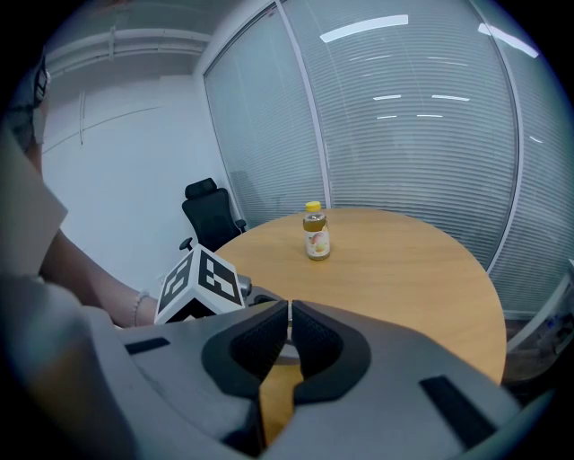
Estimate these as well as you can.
measured depth of the spot at pixel (x=216, y=131) (centimetres) = 109.4
distance from camera to the spot at pixel (x=341, y=303) (centimetres) = 26.3
the spot at pixel (x=221, y=156) distance to camera (centimetres) = 122.6
the spot at pixel (x=264, y=282) observed depth (centimetres) = 36.8
the spot at pixel (x=307, y=206) z distance from camera (centimetres) = 35.6
the spot at pixel (x=224, y=234) range from camera (centimetres) = 143.2
